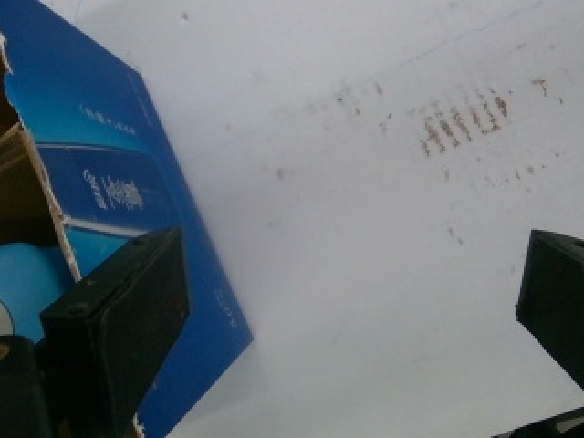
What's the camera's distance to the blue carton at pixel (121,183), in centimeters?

around 23.5 centimeters

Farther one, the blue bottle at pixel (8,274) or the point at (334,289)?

the point at (334,289)

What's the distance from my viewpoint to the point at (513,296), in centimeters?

around 29.9 centimeters

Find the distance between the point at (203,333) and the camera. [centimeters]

around 25.5 centimeters

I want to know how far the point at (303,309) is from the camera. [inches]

around 12.8 inches

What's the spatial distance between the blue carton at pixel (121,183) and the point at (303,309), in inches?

around 6.7 inches

